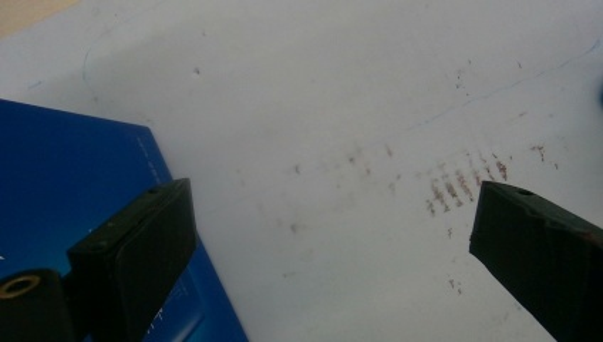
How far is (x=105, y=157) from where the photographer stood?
0.631 ft

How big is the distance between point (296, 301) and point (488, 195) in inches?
8.89

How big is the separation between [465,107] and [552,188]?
101 millimetres

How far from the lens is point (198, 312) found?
0.726 feet

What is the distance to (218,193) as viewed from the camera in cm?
26.9

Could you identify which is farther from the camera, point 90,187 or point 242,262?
point 242,262

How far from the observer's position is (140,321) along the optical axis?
0.068 meters

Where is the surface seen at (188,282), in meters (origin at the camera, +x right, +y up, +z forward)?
(-0.082, -0.082, 0.225)

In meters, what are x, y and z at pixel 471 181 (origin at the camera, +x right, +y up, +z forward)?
(0.145, -0.009, 0.260)

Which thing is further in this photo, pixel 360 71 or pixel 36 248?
pixel 360 71

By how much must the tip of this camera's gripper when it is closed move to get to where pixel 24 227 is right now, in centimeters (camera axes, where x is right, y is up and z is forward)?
(-12.3, -1.6, 1.2)

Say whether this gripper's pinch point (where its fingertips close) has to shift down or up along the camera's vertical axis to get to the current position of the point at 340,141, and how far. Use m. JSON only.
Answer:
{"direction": "up", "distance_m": 0.031}

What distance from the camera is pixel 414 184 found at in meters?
0.262

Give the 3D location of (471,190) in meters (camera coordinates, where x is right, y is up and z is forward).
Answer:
(0.146, -0.016, 0.261)

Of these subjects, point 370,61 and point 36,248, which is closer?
point 36,248

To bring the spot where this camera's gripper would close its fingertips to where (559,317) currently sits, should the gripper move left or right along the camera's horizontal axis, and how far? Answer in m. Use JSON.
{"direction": "right", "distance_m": 0.045}

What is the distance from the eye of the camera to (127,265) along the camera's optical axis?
0.204ft

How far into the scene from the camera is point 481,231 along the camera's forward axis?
0.090 m

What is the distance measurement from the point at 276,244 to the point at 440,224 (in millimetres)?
143

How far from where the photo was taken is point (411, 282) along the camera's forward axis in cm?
27.0

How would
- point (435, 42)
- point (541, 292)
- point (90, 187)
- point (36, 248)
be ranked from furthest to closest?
point (435, 42) > point (90, 187) > point (36, 248) > point (541, 292)

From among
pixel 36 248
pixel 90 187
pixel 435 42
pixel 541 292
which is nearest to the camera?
pixel 541 292

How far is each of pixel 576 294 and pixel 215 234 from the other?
251 mm

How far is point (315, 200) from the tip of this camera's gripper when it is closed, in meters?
0.155

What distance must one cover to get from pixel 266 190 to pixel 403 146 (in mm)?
122

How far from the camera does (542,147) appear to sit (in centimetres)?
25.5

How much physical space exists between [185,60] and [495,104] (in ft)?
0.863
